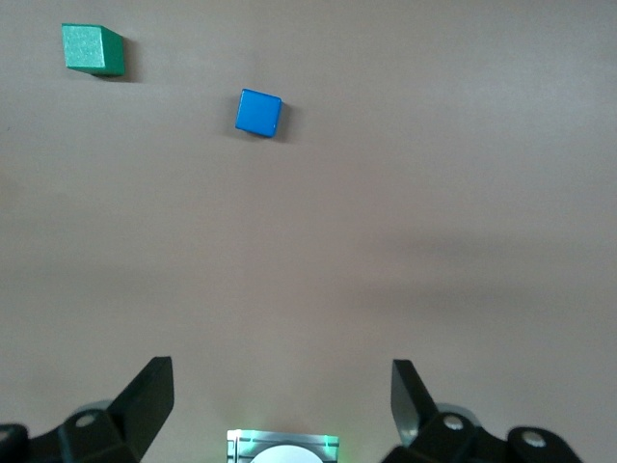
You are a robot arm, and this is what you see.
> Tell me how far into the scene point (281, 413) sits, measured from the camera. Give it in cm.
Roughly 63.3 cm from the viewpoint.
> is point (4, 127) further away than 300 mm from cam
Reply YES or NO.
YES
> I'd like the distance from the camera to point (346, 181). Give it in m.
Approximately 0.542 m.
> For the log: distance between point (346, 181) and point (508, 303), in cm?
Close to 32.5 cm.
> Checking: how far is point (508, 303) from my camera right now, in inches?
About 23.2 in.
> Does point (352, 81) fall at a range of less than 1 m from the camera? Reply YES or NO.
YES
